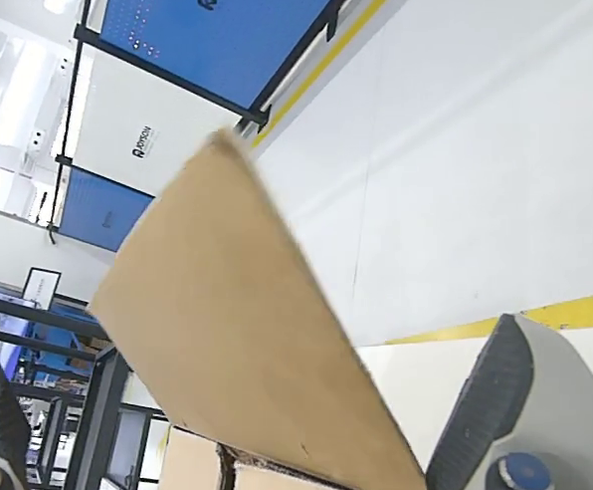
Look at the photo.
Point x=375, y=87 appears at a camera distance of 6.5 feet.
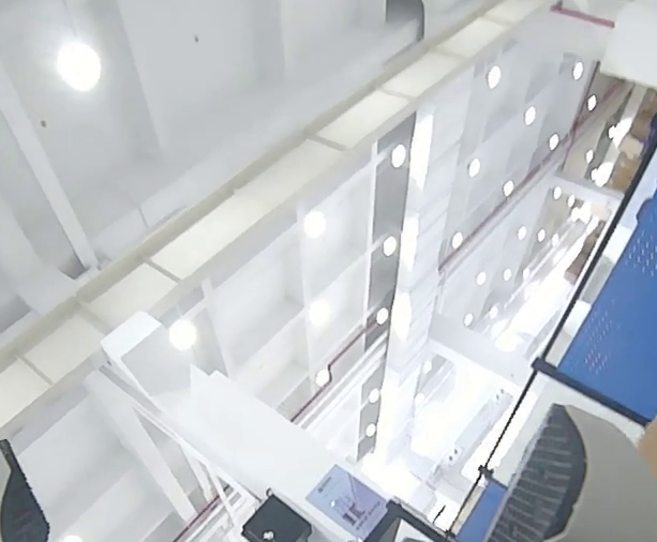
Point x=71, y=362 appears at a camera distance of 12.9 feet.
